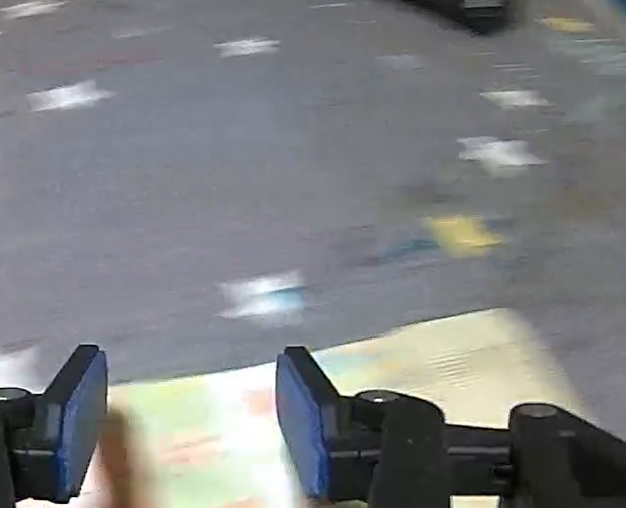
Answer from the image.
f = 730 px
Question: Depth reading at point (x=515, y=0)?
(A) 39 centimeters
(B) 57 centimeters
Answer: A

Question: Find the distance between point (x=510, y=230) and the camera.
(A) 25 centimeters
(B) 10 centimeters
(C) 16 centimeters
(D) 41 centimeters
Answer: A

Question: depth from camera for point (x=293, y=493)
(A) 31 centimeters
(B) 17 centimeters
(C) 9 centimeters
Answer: B

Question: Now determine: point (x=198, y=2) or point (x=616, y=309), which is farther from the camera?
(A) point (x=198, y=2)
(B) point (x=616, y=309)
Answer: A

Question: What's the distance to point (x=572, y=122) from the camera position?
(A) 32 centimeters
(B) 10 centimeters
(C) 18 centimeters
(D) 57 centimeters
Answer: A

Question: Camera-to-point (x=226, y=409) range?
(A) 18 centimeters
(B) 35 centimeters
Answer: A

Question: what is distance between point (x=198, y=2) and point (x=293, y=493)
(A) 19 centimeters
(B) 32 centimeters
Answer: B

